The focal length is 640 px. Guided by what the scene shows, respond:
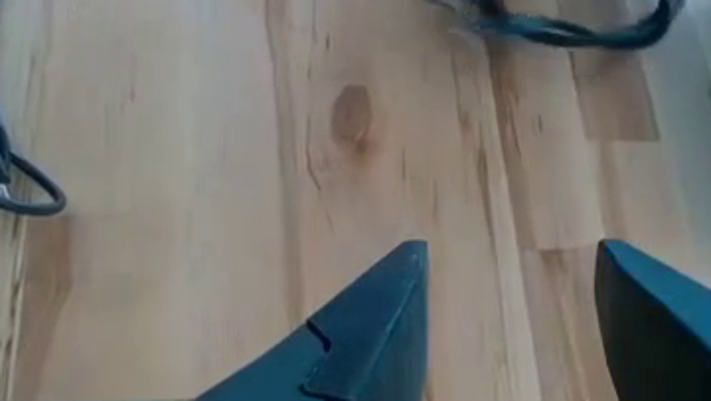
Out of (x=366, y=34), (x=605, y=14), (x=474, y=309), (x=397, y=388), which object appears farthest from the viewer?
(x=605, y=14)

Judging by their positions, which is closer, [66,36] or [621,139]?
[66,36]

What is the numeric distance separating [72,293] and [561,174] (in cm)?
19.5

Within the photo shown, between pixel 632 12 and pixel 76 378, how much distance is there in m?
0.30

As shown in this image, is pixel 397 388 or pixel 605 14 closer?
pixel 397 388

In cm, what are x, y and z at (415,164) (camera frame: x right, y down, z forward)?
(2.6, -1.5, 26.6)

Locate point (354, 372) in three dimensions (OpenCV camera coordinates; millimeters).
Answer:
(0, 17, 65)

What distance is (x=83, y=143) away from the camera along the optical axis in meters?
0.24

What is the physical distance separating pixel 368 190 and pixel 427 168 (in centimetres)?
2.7

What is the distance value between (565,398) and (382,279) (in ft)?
0.63

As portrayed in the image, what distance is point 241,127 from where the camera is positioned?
0.839ft

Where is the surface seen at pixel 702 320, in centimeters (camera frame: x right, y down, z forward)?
(4.0, 1.4, 6.9)

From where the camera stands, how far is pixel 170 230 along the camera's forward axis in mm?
240

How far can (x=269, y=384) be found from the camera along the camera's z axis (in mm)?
64

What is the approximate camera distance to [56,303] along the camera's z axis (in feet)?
0.74

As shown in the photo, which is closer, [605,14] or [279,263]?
[279,263]

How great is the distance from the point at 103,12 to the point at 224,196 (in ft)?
0.28

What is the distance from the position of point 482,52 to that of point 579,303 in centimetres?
12.1

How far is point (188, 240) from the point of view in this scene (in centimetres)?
24.0

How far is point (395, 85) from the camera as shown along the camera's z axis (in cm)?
27.5

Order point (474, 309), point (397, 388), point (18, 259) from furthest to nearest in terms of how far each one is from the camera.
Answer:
1. point (474, 309)
2. point (18, 259)
3. point (397, 388)

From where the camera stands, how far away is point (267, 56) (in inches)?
10.52

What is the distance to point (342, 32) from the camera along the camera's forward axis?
278 mm
